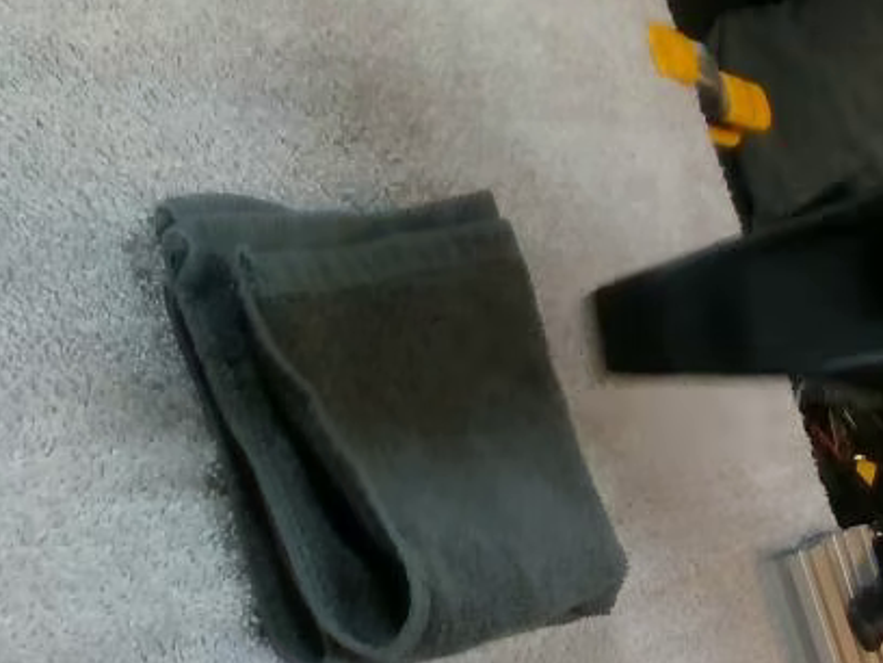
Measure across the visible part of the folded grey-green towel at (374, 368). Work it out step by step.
True span ≈ 14.8 cm
Edge pixels: (322, 212), (469, 649)
Apparent span = √((469 - 322)² + (649 - 212)²) = 461 px
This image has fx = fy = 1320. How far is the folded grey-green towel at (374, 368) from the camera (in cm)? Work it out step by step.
Distance from the camera = focal length · true span / apparent span = 1320 · 14.8 / 461 = 42.4 cm
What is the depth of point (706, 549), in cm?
54.8
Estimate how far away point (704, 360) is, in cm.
24.9
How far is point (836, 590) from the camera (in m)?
0.59
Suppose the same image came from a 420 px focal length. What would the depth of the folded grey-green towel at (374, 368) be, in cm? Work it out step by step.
Distance from the camera = focal length · true span / apparent span = 420 · 14.8 / 461 = 13.5 cm
